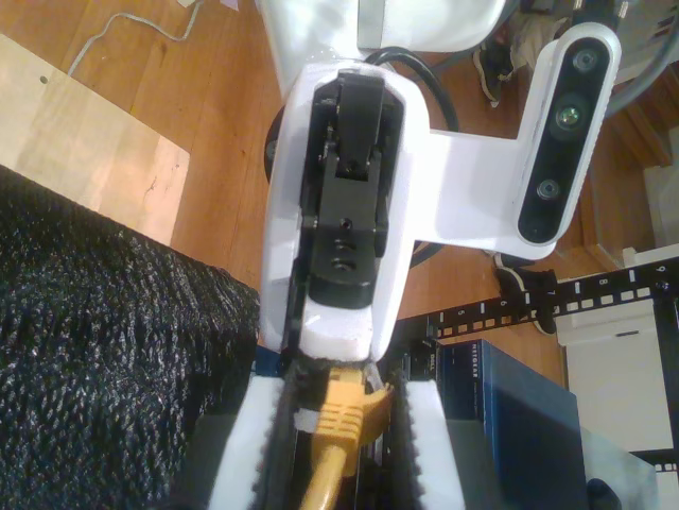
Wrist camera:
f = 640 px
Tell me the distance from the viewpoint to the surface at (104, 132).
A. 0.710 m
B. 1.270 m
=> A.
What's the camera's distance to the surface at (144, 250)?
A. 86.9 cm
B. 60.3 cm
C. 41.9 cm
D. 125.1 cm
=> B.
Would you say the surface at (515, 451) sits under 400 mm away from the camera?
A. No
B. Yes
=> A.
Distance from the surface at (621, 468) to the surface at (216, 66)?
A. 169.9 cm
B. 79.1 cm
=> A.
